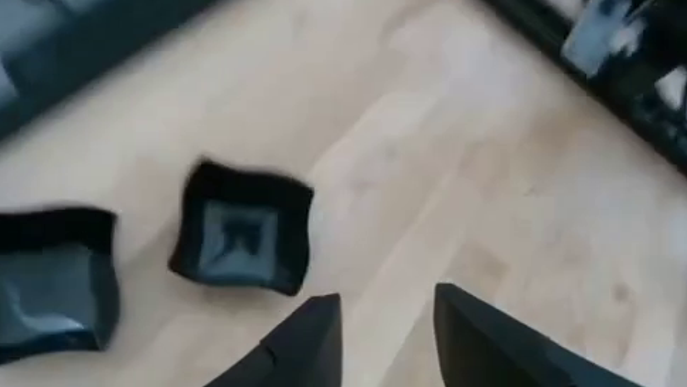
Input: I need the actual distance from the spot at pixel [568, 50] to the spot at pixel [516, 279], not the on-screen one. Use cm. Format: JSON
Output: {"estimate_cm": 28.6}
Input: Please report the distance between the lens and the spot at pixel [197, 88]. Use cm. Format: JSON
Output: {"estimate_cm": 35.8}
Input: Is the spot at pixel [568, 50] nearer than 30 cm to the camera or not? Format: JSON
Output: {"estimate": false}
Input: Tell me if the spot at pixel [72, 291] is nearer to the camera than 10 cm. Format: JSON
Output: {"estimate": false}
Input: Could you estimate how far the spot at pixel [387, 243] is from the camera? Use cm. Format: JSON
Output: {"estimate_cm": 36.2}
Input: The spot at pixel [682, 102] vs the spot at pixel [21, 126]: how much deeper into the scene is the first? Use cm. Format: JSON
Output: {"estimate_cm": 25.3}
